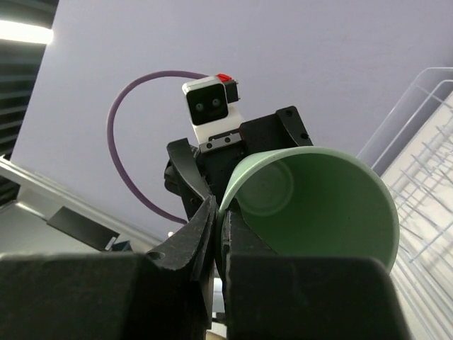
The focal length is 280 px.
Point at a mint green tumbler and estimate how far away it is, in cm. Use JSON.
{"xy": [313, 202], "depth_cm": 20.7}
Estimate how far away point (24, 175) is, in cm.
76.3
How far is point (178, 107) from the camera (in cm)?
68.6
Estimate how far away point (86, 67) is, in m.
0.669
